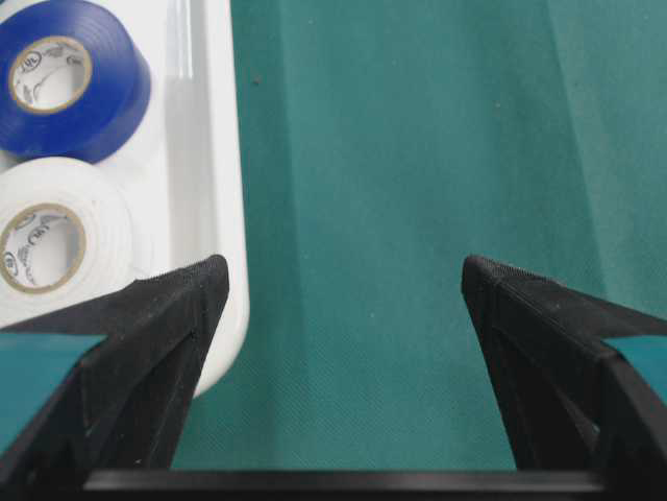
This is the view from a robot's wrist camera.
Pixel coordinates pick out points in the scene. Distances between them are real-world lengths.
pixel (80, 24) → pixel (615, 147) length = 22.8 centimetres.
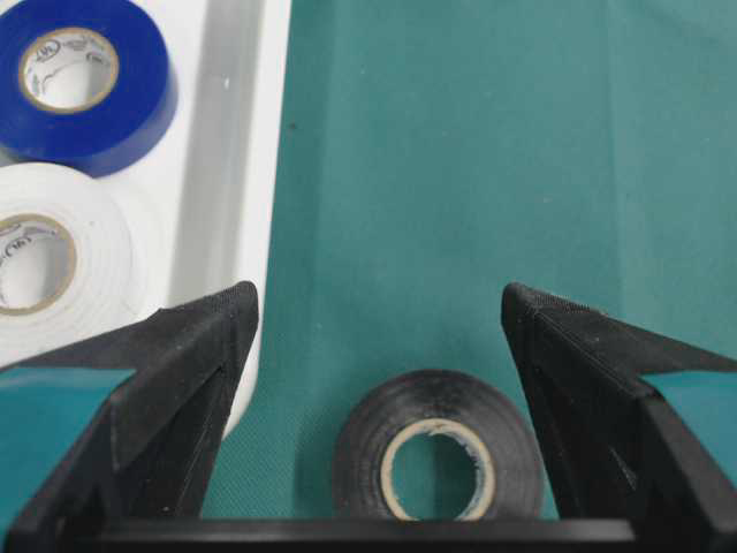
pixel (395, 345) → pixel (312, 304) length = 3.4 centimetres.
